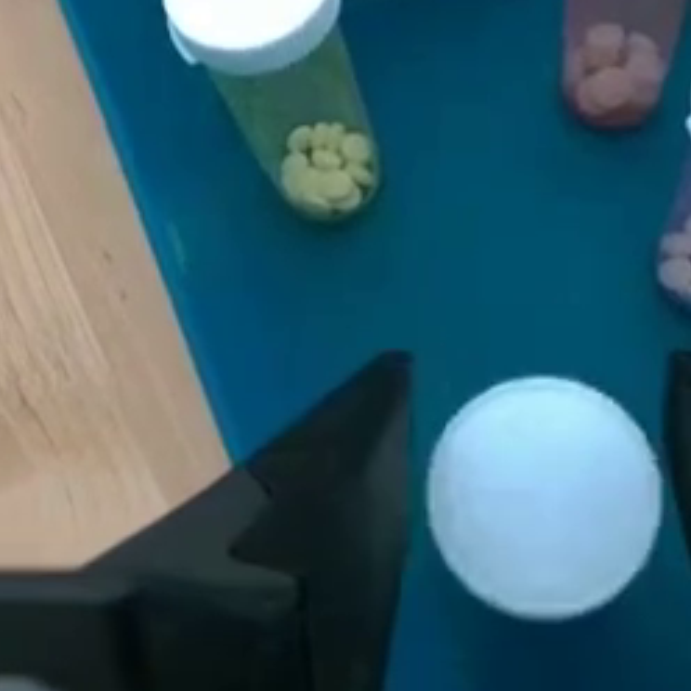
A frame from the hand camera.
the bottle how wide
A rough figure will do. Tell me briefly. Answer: Around 25 millimeters, I'd say.
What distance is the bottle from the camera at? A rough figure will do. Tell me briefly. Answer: It's about 97 millimeters away.
